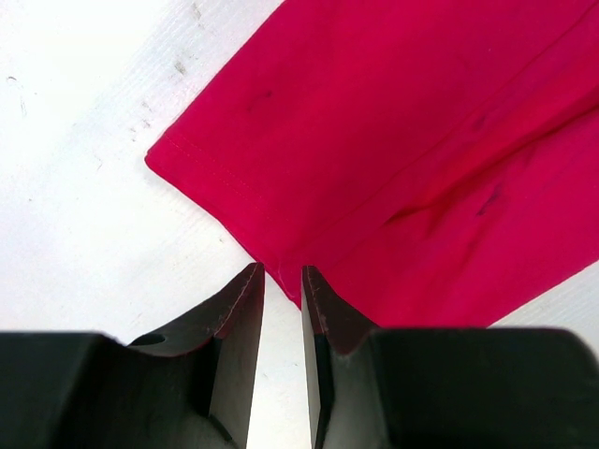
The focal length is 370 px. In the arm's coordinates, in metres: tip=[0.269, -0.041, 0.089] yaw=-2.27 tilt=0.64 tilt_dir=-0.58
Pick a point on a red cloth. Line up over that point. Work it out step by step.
Red cloth: pixel (402, 147)
Going straight down, the gripper lands at: (297, 228)
Error right in the image ~ 0.057 m
Error up in the image ~ 0.048 m
Image right, in the arm's axes = (cos(yaw), sin(yaw)) = (cos(-2.27), sin(-2.27)) = (-0.644, -0.765)
Image up, in the arm's axes = (-sin(yaw), cos(yaw)) = (0.765, -0.644)
Move = error right * image right + error up * image up = 0.057 * (-0.644, -0.765) + 0.048 * (0.765, -0.644) = (0.000, -0.075) m
Goal = tip + move = (0.269, -0.041) + (0.000, -0.075) = (0.269, -0.116) m
Distance to move = sqrt(0.000**2 + (-0.075)**2) = 0.075 m
Lined up before the move (within 0.02 m)? 0.075 >= 0.02, so no
